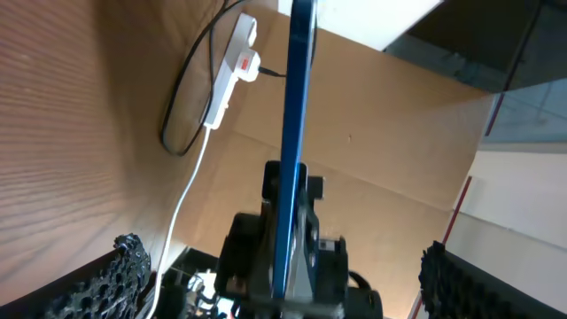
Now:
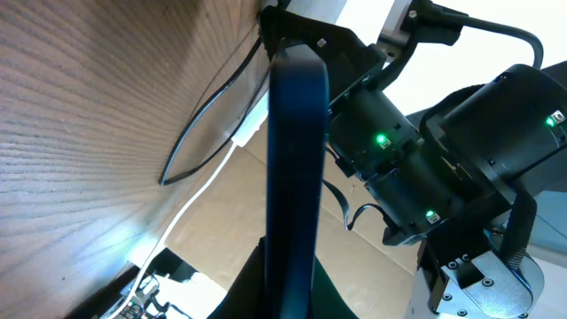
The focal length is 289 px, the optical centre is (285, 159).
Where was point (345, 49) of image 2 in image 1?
moved
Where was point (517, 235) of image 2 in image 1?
moved
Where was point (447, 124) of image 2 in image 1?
moved
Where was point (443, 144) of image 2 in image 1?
moved
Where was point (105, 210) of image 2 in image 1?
[58, 231]
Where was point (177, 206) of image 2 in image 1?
[170, 205]
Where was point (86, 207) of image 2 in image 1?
[21, 235]
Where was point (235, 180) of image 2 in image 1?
[232, 164]
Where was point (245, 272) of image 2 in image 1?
on the gripper
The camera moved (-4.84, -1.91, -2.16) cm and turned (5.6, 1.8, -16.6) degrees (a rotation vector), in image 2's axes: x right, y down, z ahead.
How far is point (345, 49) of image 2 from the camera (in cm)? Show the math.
In image 1: it moved, so can't triangulate
Depth by eye: about 19.3 cm
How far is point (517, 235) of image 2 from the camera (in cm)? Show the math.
In image 1: it moved, so can't triangulate
Depth by eye: about 17.3 cm
